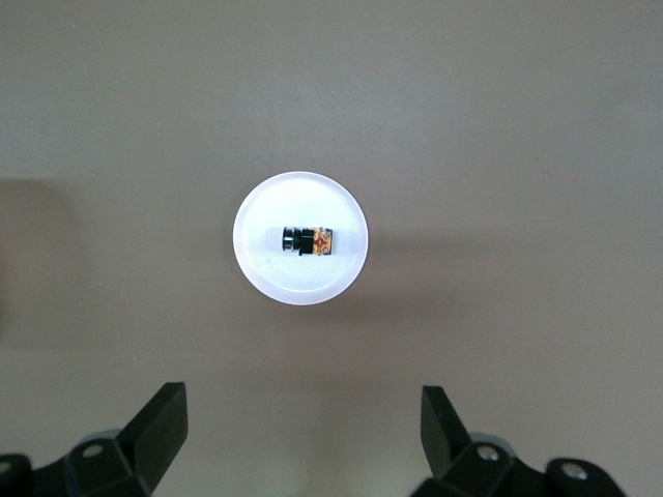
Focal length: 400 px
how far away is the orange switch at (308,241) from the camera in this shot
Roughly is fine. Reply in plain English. By my estimate, the orange switch at (308,241) is 536 mm from the camera.
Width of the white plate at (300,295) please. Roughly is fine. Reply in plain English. For the white plate at (300,295), the width is 187 mm.
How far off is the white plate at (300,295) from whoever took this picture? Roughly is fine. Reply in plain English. Looking through the camera, the white plate at (300,295) is about 573 mm away.
